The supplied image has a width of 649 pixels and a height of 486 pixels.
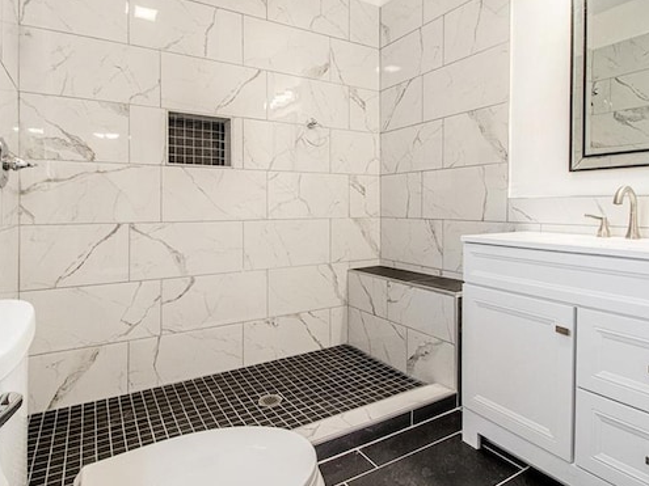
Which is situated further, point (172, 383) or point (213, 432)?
point (172, 383)

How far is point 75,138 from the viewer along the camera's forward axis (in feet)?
6.59

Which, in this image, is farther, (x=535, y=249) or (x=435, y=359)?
(x=435, y=359)

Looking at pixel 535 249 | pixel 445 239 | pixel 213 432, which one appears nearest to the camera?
pixel 213 432

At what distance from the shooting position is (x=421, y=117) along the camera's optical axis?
263cm

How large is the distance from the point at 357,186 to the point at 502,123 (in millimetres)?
1104

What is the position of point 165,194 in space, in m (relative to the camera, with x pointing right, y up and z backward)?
(-0.89, 0.28, -2.24)

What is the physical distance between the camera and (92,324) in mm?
2097

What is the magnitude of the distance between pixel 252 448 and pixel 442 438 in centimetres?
119

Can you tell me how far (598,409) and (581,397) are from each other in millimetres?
56

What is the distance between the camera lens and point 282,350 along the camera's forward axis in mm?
2665

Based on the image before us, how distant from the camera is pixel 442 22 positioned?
2.45 m

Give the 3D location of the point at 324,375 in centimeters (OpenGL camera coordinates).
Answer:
(0, -79, -240)

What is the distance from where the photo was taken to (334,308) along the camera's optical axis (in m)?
2.87

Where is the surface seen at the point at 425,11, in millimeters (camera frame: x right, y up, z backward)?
(667, 1533, -2567)

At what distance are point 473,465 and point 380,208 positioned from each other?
1.82m

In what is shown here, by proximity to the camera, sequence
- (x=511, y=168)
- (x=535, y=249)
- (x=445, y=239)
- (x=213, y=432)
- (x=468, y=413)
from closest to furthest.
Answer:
(x=213, y=432) → (x=535, y=249) → (x=468, y=413) → (x=511, y=168) → (x=445, y=239)

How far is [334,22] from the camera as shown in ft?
9.08

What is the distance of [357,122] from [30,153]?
1.98 m

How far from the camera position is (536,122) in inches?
78.4

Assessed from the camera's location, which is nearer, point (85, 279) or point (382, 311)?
point (85, 279)

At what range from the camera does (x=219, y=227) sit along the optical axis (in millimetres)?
2414

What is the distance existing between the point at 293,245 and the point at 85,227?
119 centimetres
